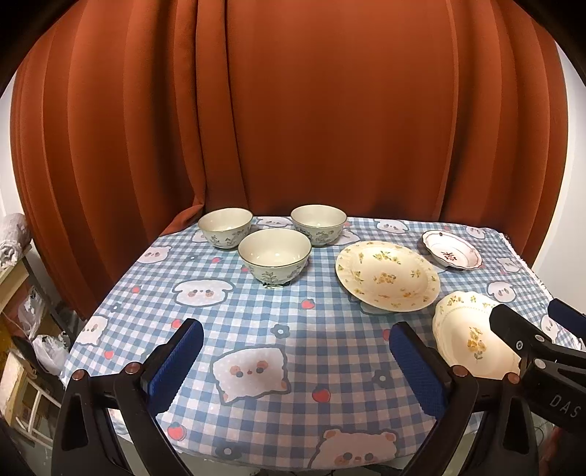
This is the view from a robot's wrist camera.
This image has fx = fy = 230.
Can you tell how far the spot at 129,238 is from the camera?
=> about 61.2cm
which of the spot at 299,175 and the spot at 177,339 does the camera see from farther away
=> the spot at 299,175
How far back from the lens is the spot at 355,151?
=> about 52.8cm
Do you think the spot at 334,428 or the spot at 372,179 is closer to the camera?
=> the spot at 334,428
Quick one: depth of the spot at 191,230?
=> about 59.1cm
